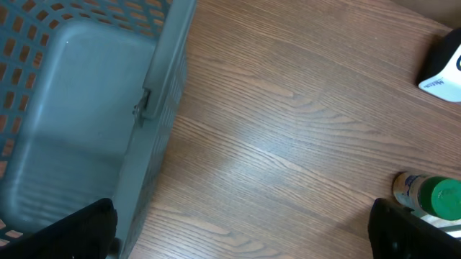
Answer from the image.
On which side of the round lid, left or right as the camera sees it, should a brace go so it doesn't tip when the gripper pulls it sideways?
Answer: Left.
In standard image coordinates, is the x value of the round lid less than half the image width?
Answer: No.
